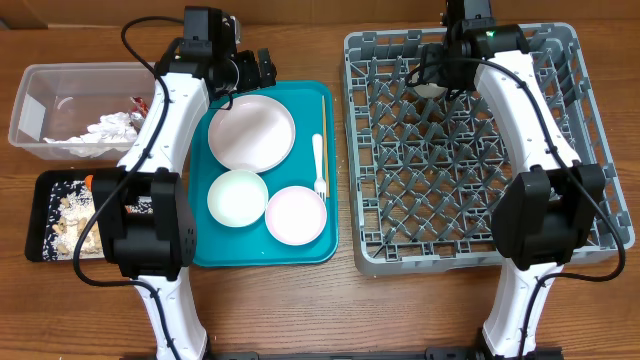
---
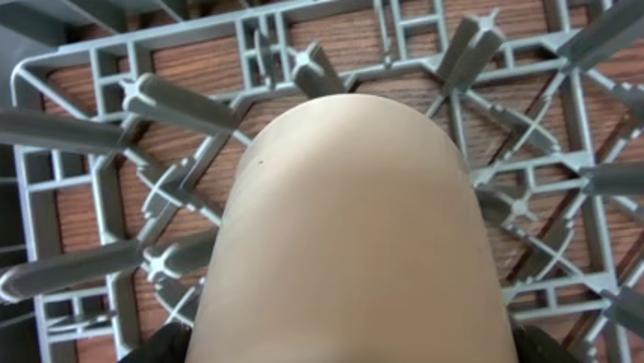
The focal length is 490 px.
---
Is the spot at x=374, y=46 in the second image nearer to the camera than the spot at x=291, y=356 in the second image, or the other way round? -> The spot at x=291, y=356 in the second image
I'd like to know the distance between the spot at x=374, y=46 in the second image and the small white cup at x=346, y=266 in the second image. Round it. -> 17 cm
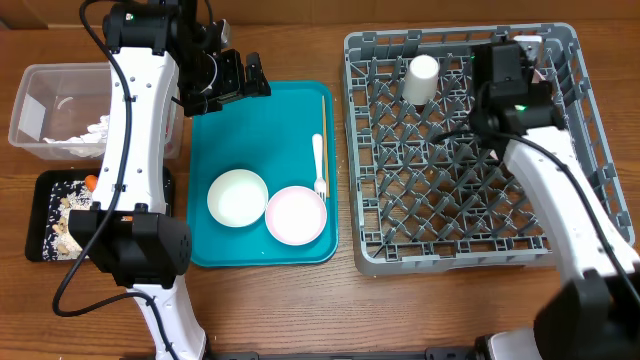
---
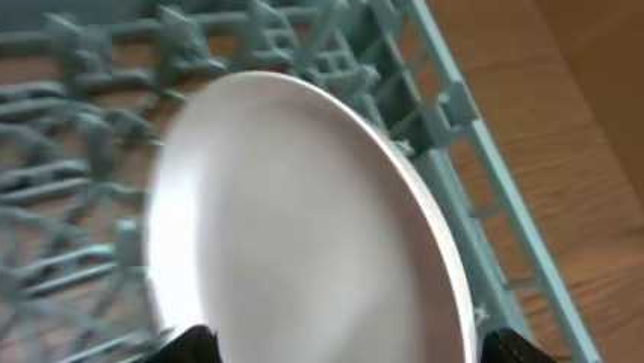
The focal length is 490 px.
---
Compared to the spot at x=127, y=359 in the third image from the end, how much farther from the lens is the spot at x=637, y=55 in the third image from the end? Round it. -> 13 cm
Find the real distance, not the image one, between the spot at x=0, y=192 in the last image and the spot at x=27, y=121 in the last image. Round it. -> 5 cm
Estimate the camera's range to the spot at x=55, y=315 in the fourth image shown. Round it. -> 26 cm
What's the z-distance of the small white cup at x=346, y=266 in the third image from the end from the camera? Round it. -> 8 cm
